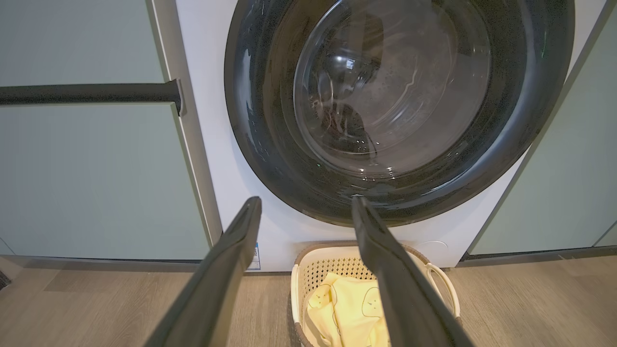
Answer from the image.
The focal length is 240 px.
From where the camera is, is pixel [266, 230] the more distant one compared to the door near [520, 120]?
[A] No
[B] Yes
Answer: B
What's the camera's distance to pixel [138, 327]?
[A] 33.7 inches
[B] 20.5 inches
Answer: B
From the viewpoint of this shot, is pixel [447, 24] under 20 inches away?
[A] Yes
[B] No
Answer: A
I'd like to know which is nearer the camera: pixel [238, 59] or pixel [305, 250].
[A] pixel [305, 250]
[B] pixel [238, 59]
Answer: B
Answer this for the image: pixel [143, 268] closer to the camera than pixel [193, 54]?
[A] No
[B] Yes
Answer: A
